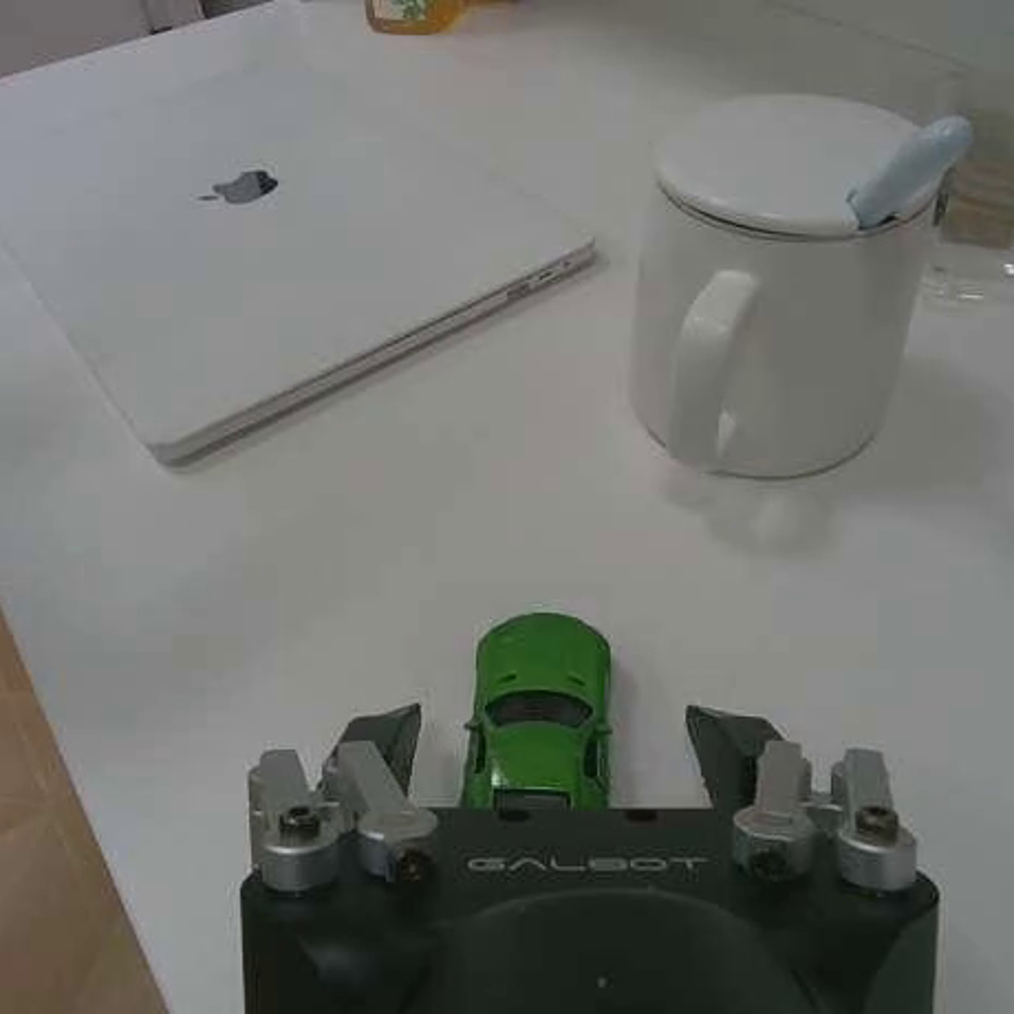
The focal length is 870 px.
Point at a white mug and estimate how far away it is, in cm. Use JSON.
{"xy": [772, 289], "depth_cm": 24.4}
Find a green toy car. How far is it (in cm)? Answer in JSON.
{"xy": [541, 706], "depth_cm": 22.6}
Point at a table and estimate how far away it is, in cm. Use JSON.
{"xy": [966, 664], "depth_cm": 24.8}
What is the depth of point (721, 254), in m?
0.244
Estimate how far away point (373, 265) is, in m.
0.380
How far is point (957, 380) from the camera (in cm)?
32.8
